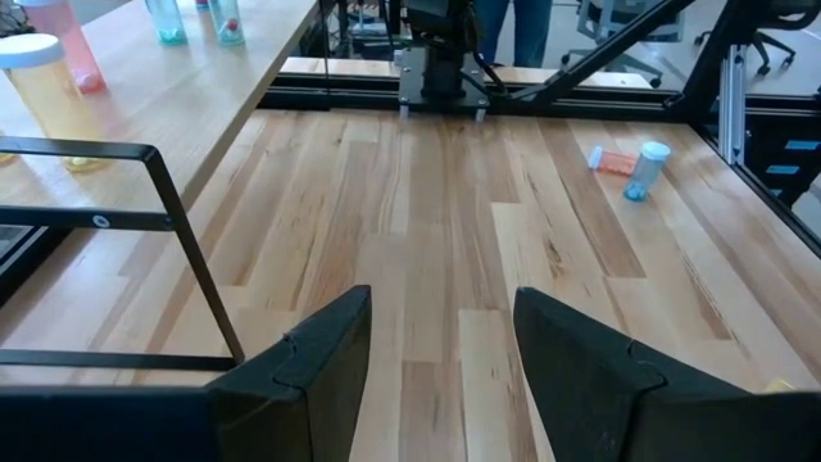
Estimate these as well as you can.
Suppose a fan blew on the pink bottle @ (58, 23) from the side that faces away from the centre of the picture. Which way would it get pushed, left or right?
right

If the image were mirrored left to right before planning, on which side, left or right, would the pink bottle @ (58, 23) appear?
right

